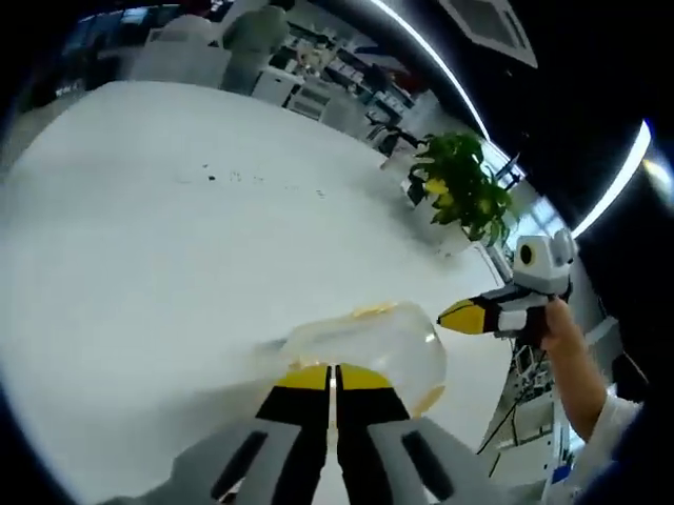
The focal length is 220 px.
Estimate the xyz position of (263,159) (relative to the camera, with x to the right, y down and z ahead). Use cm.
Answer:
(-13.9, -20.2, 39.5)

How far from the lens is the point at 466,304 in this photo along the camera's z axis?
7.77 inches

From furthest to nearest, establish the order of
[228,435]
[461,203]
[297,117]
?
[297,117] > [461,203] > [228,435]

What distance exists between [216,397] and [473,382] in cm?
46.9

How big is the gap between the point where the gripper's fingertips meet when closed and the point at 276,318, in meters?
0.11

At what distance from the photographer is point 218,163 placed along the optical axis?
0.31m

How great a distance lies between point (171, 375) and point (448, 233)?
64.0 cm

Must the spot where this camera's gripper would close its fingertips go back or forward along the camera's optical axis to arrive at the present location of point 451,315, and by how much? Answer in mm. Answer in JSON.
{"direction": "forward", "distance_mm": 70}

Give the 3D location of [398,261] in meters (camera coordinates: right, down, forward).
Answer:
(0.134, 0.001, 0.445)

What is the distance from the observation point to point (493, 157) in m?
4.32

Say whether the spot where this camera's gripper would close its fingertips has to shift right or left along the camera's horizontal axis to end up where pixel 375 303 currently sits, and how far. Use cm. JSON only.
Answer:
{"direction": "right", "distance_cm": 6.5}

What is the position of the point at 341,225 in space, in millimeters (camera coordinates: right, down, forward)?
(15, -64, 400)

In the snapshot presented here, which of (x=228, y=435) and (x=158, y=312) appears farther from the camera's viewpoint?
(x=158, y=312)

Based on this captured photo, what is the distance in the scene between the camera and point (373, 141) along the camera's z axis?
1.43 m

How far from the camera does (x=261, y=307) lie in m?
0.22

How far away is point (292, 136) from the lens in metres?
0.56

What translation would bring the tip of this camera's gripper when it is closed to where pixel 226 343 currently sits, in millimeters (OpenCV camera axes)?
(-94, 24, 50)

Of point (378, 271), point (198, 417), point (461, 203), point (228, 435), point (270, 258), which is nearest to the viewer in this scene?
point (228, 435)

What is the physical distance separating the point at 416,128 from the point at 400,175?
6.16 m

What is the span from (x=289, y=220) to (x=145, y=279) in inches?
8.58

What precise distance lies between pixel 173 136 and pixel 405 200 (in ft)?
2.46

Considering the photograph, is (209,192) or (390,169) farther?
(390,169)

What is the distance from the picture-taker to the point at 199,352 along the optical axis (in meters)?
0.15

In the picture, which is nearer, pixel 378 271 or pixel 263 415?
pixel 263 415

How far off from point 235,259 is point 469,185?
0.54m

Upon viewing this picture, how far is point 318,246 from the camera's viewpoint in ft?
1.08

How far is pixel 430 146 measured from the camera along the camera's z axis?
522mm
